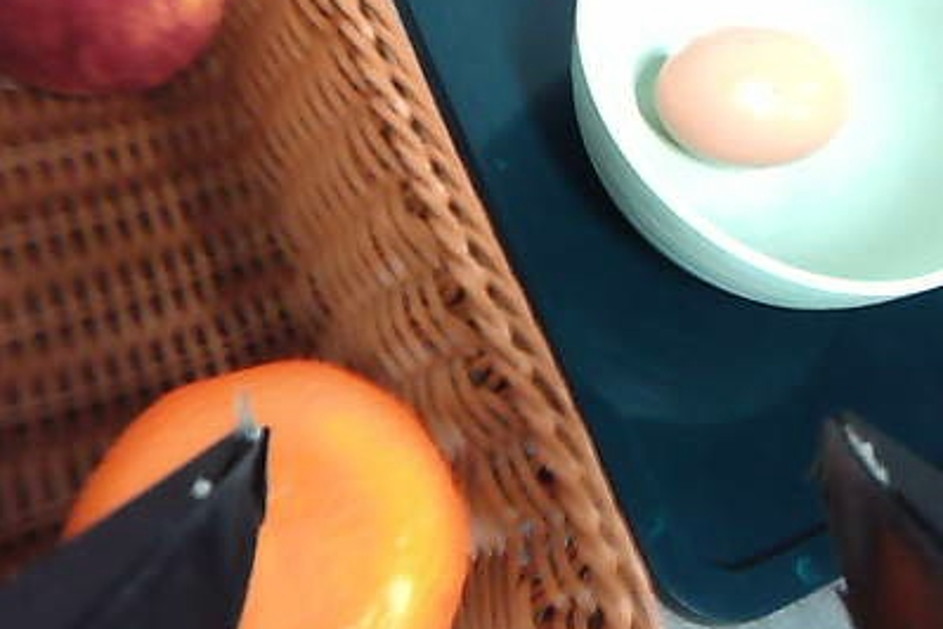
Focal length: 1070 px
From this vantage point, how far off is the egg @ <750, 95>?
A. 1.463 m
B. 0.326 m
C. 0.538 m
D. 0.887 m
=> B
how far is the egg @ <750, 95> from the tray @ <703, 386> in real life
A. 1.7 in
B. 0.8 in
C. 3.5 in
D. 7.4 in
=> C
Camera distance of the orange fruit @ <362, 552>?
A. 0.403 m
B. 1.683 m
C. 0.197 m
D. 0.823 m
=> C
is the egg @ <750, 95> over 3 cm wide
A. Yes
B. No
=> A
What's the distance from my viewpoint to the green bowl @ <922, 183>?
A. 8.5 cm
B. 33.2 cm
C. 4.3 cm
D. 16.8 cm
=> B
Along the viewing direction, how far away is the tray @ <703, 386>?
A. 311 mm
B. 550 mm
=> A
